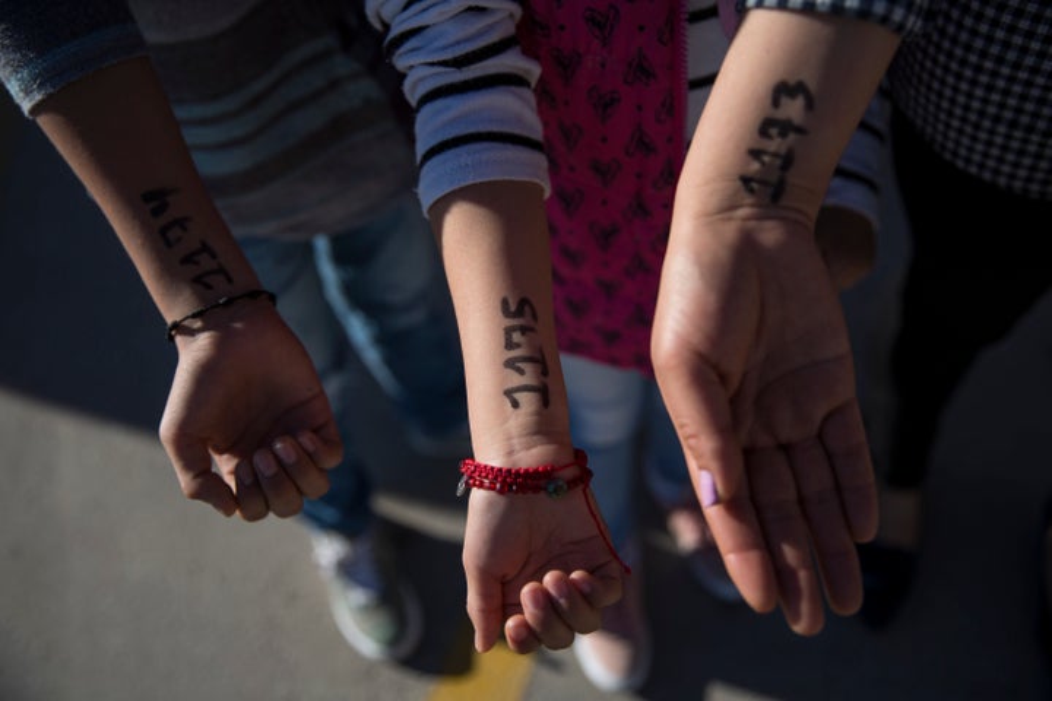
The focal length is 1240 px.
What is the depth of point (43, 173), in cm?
185.0
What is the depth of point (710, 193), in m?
0.858
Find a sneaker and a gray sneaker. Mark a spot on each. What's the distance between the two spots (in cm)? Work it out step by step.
Sneaker: at (618, 643), depth ~ 129.1 cm
Gray sneaker: at (368, 596), depth ~ 134.3 cm
Gap across the image ~ 26.9 cm
Depth gap = 134.3 - 129.1 = 5.2 cm
Distance = sqrt(gap across the image**2 + depth gap**2) = sqrt(26.9**2 + 5.2**2) = 27.4 cm
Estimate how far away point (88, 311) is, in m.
1.690
